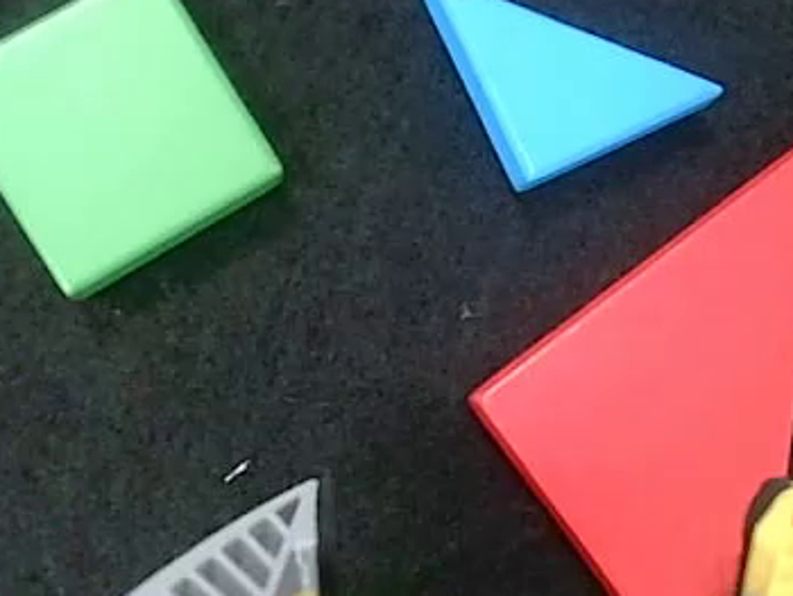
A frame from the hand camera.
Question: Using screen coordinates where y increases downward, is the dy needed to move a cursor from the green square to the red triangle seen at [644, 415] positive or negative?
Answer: positive

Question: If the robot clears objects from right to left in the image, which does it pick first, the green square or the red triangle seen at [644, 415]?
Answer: the red triangle

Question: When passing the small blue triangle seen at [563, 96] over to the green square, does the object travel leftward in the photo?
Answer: yes

